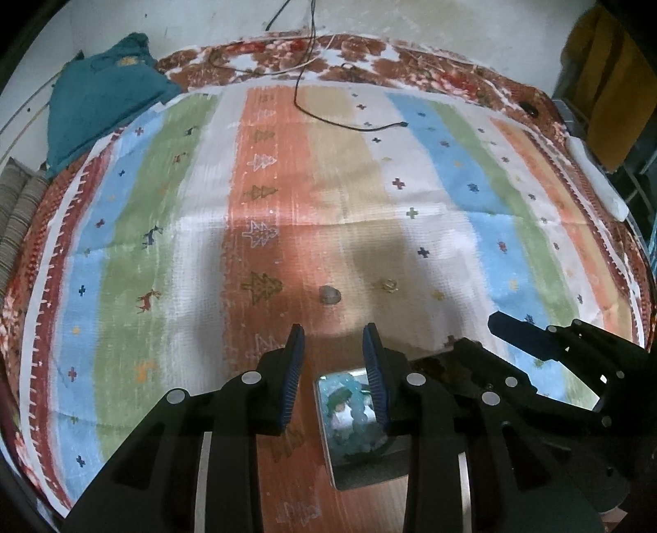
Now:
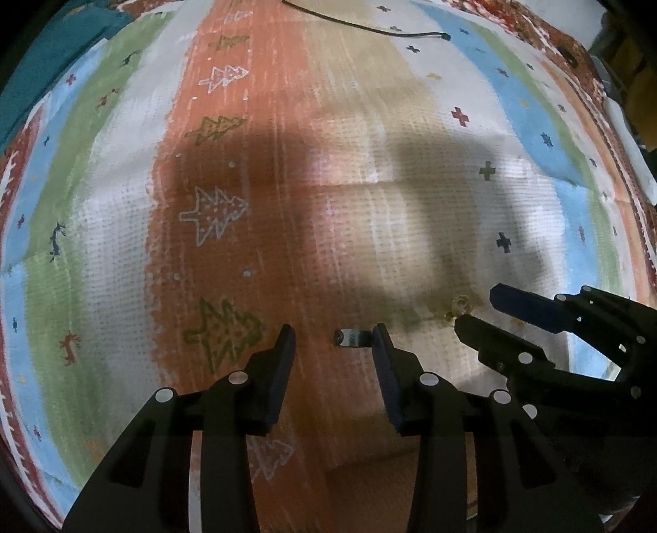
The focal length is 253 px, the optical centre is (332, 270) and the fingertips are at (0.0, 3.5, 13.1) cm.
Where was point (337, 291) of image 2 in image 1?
[321, 273]
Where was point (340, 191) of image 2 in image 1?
[324, 227]
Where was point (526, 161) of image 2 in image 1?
[443, 204]
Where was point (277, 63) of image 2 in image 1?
[292, 154]
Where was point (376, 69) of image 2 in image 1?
[350, 158]
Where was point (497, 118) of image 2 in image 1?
[429, 180]
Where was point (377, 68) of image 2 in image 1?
[350, 157]
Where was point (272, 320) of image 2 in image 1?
[288, 283]
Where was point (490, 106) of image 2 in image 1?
[426, 172]
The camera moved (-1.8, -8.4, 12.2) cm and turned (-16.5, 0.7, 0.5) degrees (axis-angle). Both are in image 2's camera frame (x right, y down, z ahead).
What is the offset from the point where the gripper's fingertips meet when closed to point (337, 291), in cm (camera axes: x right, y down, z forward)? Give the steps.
In image 1: (321, 273)
Lens distortion: small
Corrected for the turn = (321, 273) rotated by (16.5, -0.7, -0.5) degrees = (317, 198)
Parallax in y = 198 - 291 = -93 px
Pixels from centre = 198 - 270 = -72 px
Depth = (focal length × move down - pixels from centre × move ahead) / parallax = (253 × (-8.4) - (-72) × 12.2) / (-93) = (-2125.2 - (-878.4)) / (-93) = -1246.8 / (-93) = 13.4 cm
Right of the camera = (x - centre x) × depth / focal length = (337 - 332) × 13.4 / 253 = 0.3 cm
Down from the camera = (y - centre y) × depth / focal length = (291 - 270) × 13.4 / 253 = 1.1 cm
From the fingertips = (right, down, depth) - fingertips = (0.3, 1.1, 13.4) - (0.0, 3.5, 13.1) = (0.3, -2.4, 0.3) cm
Between the fingers? no
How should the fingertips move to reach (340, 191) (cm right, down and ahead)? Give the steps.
In image 1: (324, 227)
Lens distortion: small
Corrected for the turn = (324, 227) rotated by (16.5, -0.7, -0.5) degrees = (319, 146)
Parallax in y = 146 - 191 = -45 px
Pixels from centre = 146 - 270 = -124 px
Depth = (focal length × move down - pixels from centre × move ahead) / parallax = (253 × (-8.4) - (-124) × 12.2) / (-45) = (-2125.2 - (-1512.8)) / (-45) = -612.4 / (-45) = 13.6 cm
Right of the camera ≈ 0.4 cm
Down from the camera ≈ -4.4 cm
From the fingertips = (right, down, depth) - fingertips = (0.4, -4.4, 13.6) - (0.0, 3.5, 13.1) = (0.4, -7.9, 0.5) cm
Between the fingers? no
